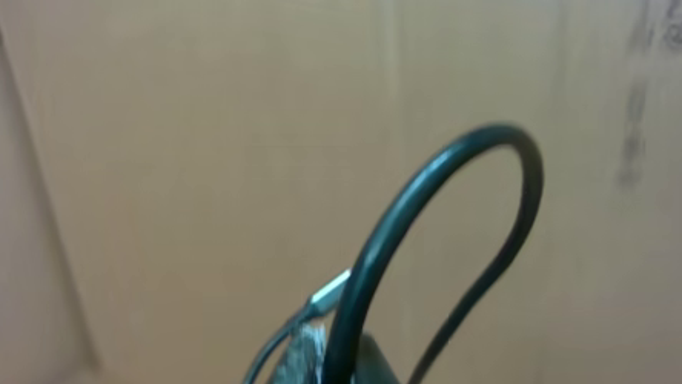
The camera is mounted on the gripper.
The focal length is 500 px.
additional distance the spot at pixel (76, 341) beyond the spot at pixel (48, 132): 248 mm.
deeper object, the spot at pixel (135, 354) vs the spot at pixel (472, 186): The spot at pixel (135, 354).
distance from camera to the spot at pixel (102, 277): 879 mm.
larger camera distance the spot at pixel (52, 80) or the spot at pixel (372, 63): The spot at pixel (52, 80).
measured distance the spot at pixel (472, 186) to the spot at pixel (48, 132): 683 mm.
